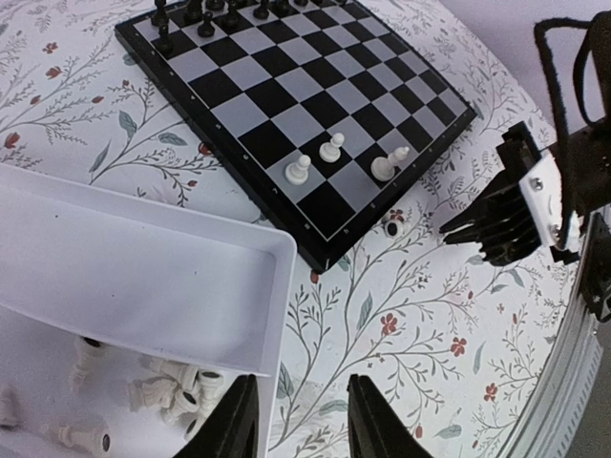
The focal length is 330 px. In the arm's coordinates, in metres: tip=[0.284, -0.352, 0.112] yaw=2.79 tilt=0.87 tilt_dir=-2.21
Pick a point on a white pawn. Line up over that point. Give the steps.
White pawn: pixel (329, 152)
Spot straight below the gripper: (256, 370)
Error right in the image ≈ 0.046 m
Error up in the image ≈ 0.147 m
Image right, in the arm's axes = (cos(yaw), sin(yaw)) = (cos(2.79), sin(2.79)) = (-0.939, 0.344)
Image up, in the arm's axes = (-sin(yaw), cos(yaw)) = (-0.344, -0.939)
Move = error right · image right + error up · image up = 0.046 · (-0.939, 0.344) + 0.147 · (-0.344, -0.939) = (-0.094, -0.122) m
New position = tip + move = (0.284, -0.352) + (-0.094, -0.122) = (0.190, -0.474) m
Length of the move = √((-0.094)² + (-0.122)²) = 0.154 m
Already lined up (within 0.02 m)? 0.154 ≥ 0.02, so no
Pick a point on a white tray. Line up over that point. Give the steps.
White tray: pixel (136, 274)
Spot straight below the gripper: (256, 370)
Error right in the image ≈ -0.074 m
Error up in the image ≈ 0.053 m
Image right, in the arm's axes = (cos(yaw), sin(yaw)) = (cos(2.79), sin(2.79)) = (-0.939, 0.344)
Image up, in the arm's axes = (-sin(yaw), cos(yaw)) = (-0.344, -0.939)
Move = error right · image right + error up · image up = -0.074 · (-0.939, 0.344) + 0.053 · (-0.344, -0.939) = (0.051, -0.075) m
New position = tip + move = (0.284, -0.352) + (0.051, -0.075) = (0.335, -0.427) m
Length of the move = √(0.051² + (-0.075)²) = 0.091 m
Already lined up (within 0.02 m)? 0.091 ≥ 0.02, so no
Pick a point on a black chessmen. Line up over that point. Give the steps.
Black chessmen: pixel (206, 29)
Spot straight below the gripper: (256, 370)
Error right in the image ≈ -0.062 m
Error up in the image ≈ 0.262 m
Image right, in the arm's axes = (cos(yaw), sin(yaw)) = (cos(2.79), sin(2.79)) = (-0.939, 0.344)
Image up, in the arm's axes = (-sin(yaw), cos(yaw)) = (-0.344, -0.939)
Move = error right · image right + error up · image up = -0.062 · (-0.939, 0.344) + 0.262 · (-0.344, -0.939) = (-0.032, -0.267) m
New position = tip + move = (0.284, -0.352) + (-0.032, -0.267) = (0.252, -0.619) m
Length of the move = √((-0.032)² + (-0.267)²) = 0.269 m
Already lined up (within 0.02 m)? 0.269 ≥ 0.02, so no
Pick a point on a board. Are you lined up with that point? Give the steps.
Board: pixel (263, 90)
Spot straight below the gripper: (256, 370)
Error right in the image ≈ -0.004 m
Error up in the image ≈ 0.203 m
Image right, in the arm's axes = (cos(yaw), sin(yaw)) = (cos(2.79), sin(2.79)) = (-0.939, 0.344)
Image up, in the arm's axes = (-sin(yaw), cos(yaw)) = (-0.344, -0.939)
Move = error right · image right + error up · image up = -0.004 · (-0.939, 0.344) + 0.203 · (-0.344, -0.939) = (-0.066, -0.192) m
New position = tip + move = (0.284, -0.352) + (-0.066, -0.192) = (0.218, -0.544) m
Length of the move = √((-0.066)² + (-0.192)²) = 0.203 m
Lined up (within 0.02 m)? 0.203 ≥ 0.02, so no
